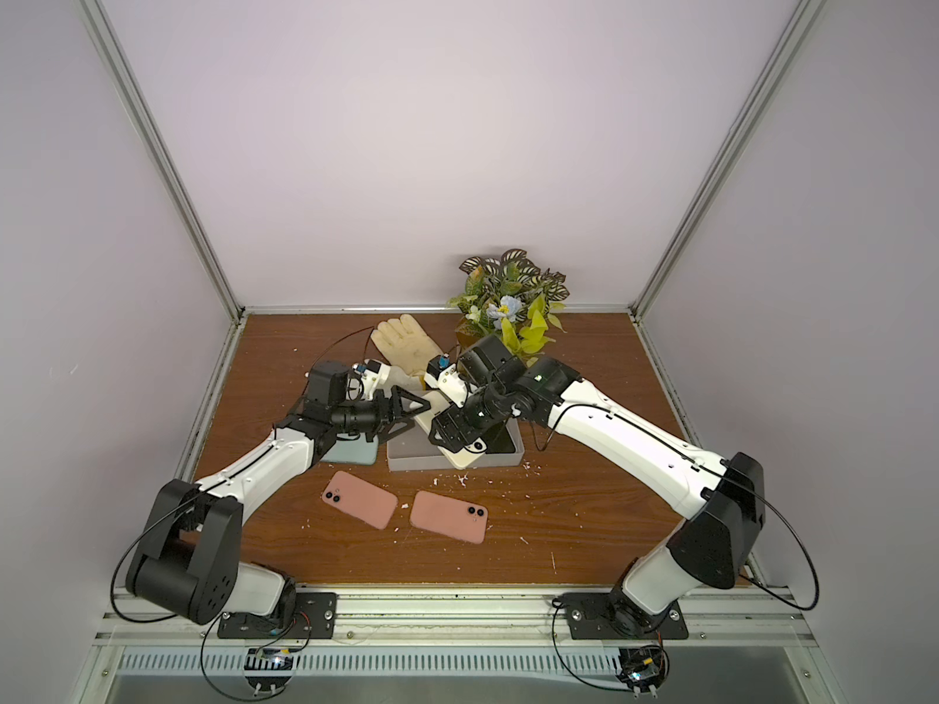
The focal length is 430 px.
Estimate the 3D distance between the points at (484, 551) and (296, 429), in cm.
45.4
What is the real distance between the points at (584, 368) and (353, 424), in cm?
66.5
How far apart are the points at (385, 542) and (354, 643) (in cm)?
17.0
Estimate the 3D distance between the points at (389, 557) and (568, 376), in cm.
52.1
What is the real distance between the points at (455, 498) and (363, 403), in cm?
30.4
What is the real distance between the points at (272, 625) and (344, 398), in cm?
37.8
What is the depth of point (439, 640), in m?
0.733
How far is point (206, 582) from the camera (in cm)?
42.3
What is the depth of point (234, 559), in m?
0.464
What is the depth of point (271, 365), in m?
1.120
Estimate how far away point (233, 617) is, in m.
0.751
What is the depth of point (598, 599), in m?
0.763
